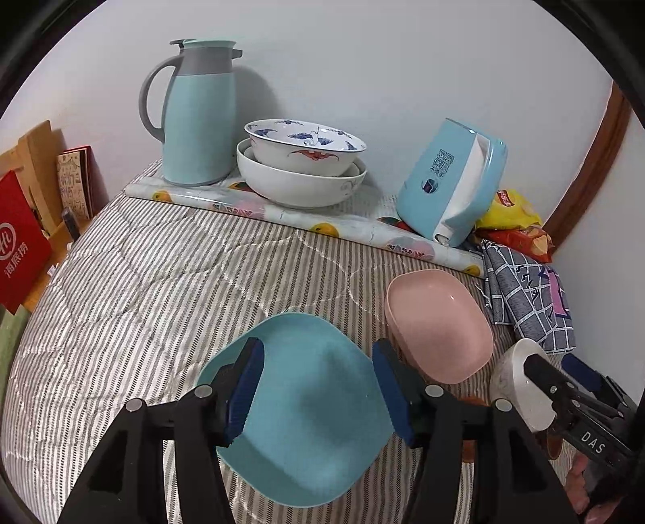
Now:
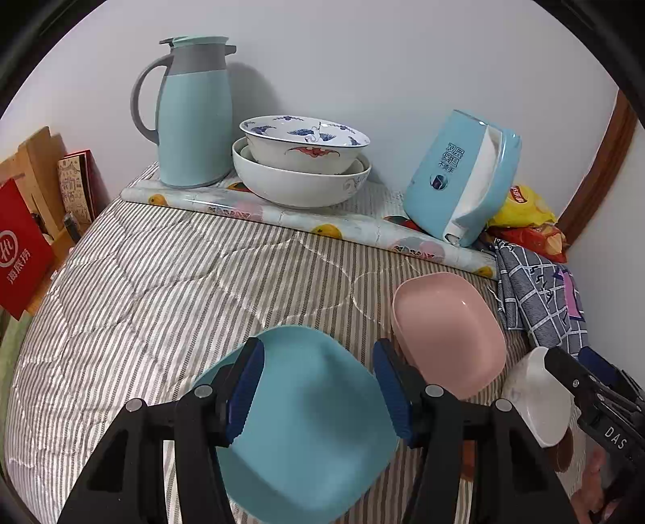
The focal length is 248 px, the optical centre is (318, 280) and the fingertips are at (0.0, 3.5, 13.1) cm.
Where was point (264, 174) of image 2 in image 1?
[266, 174]
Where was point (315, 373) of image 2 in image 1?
[316, 358]
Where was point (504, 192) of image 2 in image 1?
[490, 196]
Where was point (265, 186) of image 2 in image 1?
[267, 186]
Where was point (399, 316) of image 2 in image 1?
[392, 307]
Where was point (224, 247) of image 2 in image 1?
[228, 243]
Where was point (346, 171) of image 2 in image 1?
[343, 174]
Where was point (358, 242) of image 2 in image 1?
[354, 241]
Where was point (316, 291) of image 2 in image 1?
[315, 284]
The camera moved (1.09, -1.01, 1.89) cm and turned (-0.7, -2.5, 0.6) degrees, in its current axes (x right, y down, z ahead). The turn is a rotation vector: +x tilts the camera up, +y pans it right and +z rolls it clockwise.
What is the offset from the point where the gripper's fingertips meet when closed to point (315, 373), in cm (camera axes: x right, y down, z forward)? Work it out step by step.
Same point in image 1: (316, 358)
Lens distortion: too large to triangulate
Depth ≈ 18.9 cm
Right of the camera ≈ -0.2 cm
Down from the camera ≈ 7.4 cm
Offset = (right, down, depth) - fingertips = (-0.2, 7.4, 18.9) - (0.0, 3.5, 13.1) = (-0.2, 3.9, 5.8) cm
If I closed now, would that point be between the fingertips? no
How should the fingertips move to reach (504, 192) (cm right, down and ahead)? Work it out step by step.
Same point in image 1: (490, 196)
Lens distortion: too large to triangulate
Depth ≈ 21.4 cm
Right of the camera ≈ 21.5 cm
Down from the camera ≈ -10.1 cm
Offset = (right, down, depth) - fingertips = (21.5, -10.1, 21.4) - (0.0, 3.5, 13.1) = (21.5, -13.6, 8.3) cm
If I closed now, would that point be between the fingertips? no
